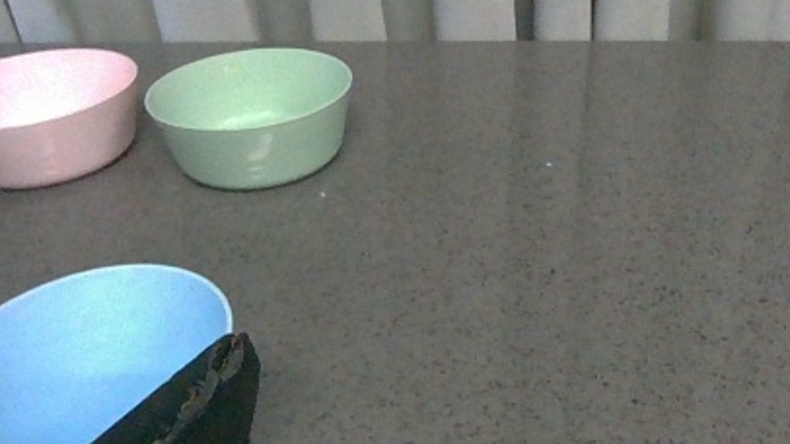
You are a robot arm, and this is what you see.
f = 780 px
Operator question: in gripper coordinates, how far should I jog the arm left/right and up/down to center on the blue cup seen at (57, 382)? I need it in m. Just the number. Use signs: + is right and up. (-0.139, -0.103)
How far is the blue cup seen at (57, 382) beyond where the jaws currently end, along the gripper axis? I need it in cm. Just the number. 9.5
